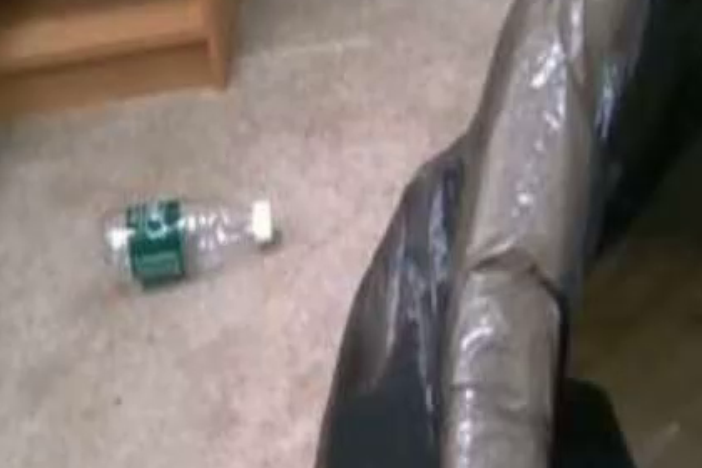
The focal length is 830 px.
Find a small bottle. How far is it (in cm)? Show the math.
Pixel: (161, 239)
Endpoints: (108, 254), (270, 215)
Apparent size = √((270 − 108)² + (254 − 215)²) = 167 px
True size ≈ 16.6 cm
Depth = focal length × true size ÷ apparent size = 830 × 16.6 ÷ 167 = 82.5 cm
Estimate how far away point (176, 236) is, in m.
0.836
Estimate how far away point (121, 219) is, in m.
0.842
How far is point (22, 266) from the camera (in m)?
0.908
